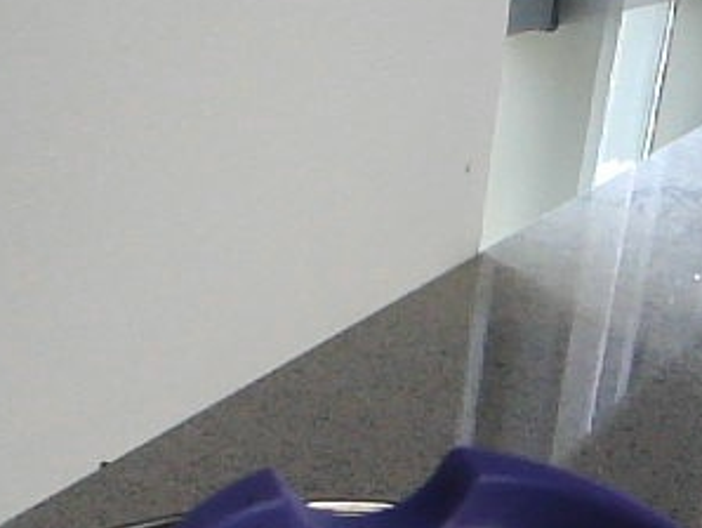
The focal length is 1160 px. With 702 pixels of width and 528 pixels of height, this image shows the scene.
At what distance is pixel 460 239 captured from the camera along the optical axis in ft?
2.44

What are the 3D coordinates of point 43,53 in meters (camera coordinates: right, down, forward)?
(-0.102, -0.070, 0.406)

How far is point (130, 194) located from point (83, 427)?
0.10 m

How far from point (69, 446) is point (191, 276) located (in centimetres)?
8.8

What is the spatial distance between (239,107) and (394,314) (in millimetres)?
196

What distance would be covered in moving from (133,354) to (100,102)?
11.0 cm

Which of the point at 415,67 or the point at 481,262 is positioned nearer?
the point at 415,67

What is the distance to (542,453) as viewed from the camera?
531 mm

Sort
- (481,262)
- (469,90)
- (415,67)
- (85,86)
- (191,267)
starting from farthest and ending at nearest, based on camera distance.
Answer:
(481,262), (469,90), (415,67), (191,267), (85,86)

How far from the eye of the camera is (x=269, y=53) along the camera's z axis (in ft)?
1.69

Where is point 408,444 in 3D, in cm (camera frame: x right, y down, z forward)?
(2.6, 8.2, 52.6)

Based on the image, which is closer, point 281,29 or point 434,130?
point 281,29

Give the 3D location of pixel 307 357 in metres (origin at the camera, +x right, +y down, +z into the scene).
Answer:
(-0.022, 0.048, 0.600)

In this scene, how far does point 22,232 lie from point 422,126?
0.29 m

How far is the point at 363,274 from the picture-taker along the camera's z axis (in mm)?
641

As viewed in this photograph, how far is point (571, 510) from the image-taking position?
0.11 meters

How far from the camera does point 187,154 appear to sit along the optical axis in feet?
1.59

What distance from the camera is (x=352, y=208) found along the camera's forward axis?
61.2cm

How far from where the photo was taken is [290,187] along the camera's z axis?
55.6cm

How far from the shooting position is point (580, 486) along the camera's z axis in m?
0.12

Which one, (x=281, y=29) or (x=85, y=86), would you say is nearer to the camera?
(x=85, y=86)

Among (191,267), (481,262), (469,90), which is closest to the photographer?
(191,267)

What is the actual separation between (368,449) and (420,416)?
0.144 ft
